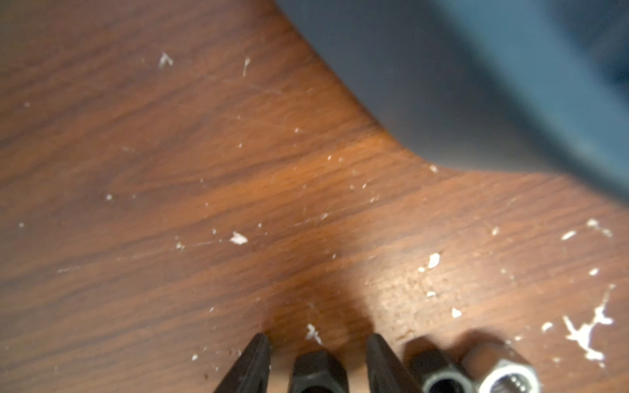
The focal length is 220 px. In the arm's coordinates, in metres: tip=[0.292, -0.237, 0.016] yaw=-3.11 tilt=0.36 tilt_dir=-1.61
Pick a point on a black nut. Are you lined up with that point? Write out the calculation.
Black nut: pixel (318, 372)
Spot straight below the gripper: (315, 339)
Error right in the image ~ 0.001 m
Error up in the image ~ -0.005 m
Image right, in the arm's axes = (cos(yaw), sin(yaw)) = (cos(-3.11), sin(-3.11)) = (-1.000, -0.032)
Image up, in the arm's axes = (-sin(yaw), cos(yaw)) = (0.032, -1.000)
Move = error right * image right + error up * image up = 0.001 * (-1.000, -0.032) + (-0.005) * (0.032, -1.000) = (-0.001, 0.005) m
Target = tip + move = (0.292, -0.237) + (-0.001, 0.005) = (0.291, -0.232) m
Length of the move = sqrt((-0.001)**2 + 0.005**2) = 0.005 m
Lined up (within 0.02 m)? 0.005 < 0.02, so yes
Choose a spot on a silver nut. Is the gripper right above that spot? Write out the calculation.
Silver nut: pixel (507, 374)
Spot straight below the gripper: (315, 339)
Error right in the image ~ 0.077 m
Error up in the image ~ -0.008 m
Image right, in the arm's axes = (cos(yaw), sin(yaw)) = (cos(-3.11), sin(-3.11)) = (-1.000, -0.032)
Image up, in the arm's axes = (-sin(yaw), cos(yaw)) = (0.032, -1.000)
Move = error right * image right + error up * image up = 0.077 * (-1.000, -0.032) + (-0.008) * (0.032, -1.000) = (-0.077, 0.006) m
Target = tip + move = (0.292, -0.237) + (-0.077, 0.006) = (0.215, -0.231) m
Length of the move = sqrt((-0.077)**2 + 0.006**2) = 0.077 m
Lined up (within 0.02 m)? 0.077 >= 0.02, so no
